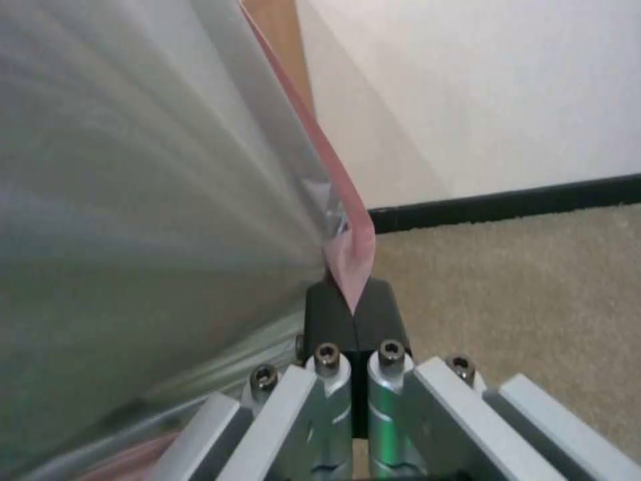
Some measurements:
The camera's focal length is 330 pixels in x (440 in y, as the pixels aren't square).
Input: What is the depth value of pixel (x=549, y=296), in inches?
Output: About 22.6 in
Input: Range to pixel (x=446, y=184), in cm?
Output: About 71.5 cm
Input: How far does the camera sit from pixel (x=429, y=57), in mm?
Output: About 612 mm
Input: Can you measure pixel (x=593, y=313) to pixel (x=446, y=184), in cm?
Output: About 31.4 cm
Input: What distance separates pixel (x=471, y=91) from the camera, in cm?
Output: About 62.5 cm
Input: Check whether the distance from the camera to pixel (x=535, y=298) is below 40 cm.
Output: No
